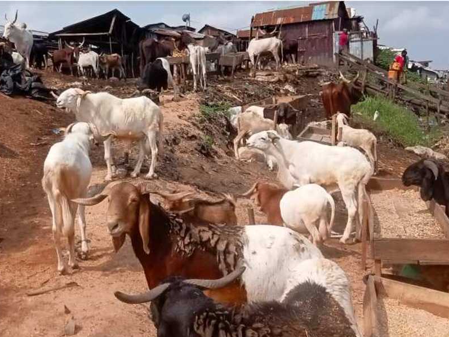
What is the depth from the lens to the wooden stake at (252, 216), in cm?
677.7
